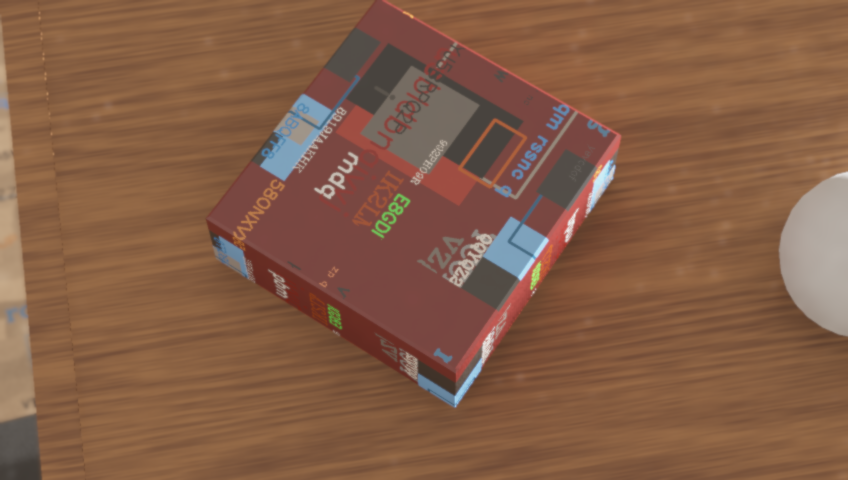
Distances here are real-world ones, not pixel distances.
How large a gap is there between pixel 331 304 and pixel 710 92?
0.418 feet

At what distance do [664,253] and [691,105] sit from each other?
0.046 metres

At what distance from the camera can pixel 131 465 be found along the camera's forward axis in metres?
0.478

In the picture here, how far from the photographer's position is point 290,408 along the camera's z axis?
1.587 feet

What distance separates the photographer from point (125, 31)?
529 millimetres

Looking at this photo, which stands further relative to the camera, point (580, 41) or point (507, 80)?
point (580, 41)

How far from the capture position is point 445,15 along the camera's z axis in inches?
20.92

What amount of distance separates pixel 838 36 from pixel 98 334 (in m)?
0.222

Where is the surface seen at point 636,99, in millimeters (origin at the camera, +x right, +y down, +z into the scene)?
(59, -39, 520)

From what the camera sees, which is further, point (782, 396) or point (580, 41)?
point (580, 41)

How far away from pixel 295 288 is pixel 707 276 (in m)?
0.110

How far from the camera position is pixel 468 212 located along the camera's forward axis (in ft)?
1.562

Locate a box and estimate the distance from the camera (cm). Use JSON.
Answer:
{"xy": [414, 199], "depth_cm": 47.7}

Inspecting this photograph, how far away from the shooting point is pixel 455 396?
475mm

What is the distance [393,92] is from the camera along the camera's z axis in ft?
1.608

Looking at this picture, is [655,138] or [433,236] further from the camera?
[655,138]

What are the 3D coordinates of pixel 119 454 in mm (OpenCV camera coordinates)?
(-78, 55, 479)

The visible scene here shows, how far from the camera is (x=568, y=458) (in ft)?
1.569
